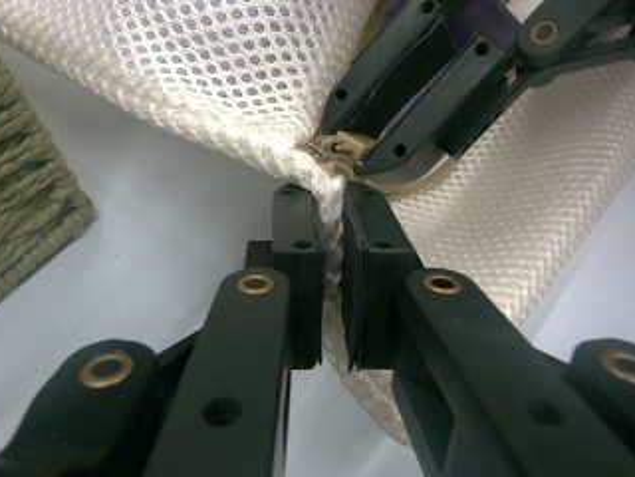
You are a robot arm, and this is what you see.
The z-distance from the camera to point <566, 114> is 6.3 in.
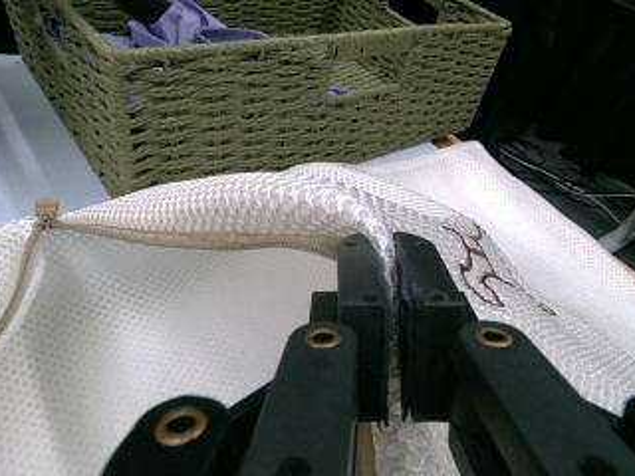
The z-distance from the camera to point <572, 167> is 74.5 in.
